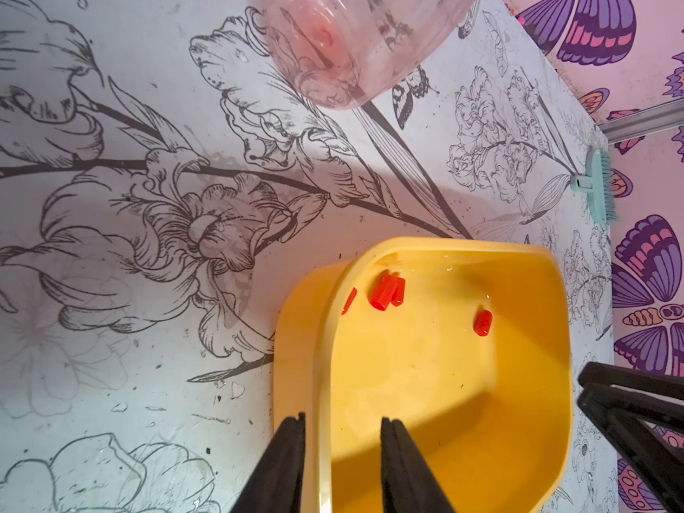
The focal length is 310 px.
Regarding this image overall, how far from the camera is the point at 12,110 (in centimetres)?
11.3

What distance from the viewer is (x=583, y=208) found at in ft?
1.618

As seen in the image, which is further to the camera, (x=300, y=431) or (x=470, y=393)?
(x=470, y=393)

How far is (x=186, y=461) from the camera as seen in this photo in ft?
0.456

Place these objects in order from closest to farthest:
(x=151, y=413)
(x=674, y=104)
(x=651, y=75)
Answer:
(x=151, y=413)
(x=651, y=75)
(x=674, y=104)

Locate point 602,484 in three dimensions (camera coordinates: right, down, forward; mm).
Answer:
(408, 335, 479)

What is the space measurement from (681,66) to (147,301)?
0.767 metres

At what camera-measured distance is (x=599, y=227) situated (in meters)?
0.541

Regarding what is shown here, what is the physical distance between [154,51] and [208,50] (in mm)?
25

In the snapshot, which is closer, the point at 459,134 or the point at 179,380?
the point at 179,380

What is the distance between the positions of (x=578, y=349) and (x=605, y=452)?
0.643 ft

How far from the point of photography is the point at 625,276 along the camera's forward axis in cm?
59.0

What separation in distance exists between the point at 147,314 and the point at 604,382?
0.809 feet

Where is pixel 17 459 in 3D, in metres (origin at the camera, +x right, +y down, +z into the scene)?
(-0.113, 0.066, 0.109)

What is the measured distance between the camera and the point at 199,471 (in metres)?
0.142

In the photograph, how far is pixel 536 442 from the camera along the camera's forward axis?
0.802 feet

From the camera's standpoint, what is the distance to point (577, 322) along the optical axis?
1.474ft

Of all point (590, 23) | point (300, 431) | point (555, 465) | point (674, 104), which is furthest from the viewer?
point (674, 104)

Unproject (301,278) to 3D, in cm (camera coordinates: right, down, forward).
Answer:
(-2.4, 1.2, 17.9)

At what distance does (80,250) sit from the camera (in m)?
0.122

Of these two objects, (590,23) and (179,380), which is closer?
(179,380)

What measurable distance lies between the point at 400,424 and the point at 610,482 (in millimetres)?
670

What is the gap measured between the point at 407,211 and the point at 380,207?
28 mm
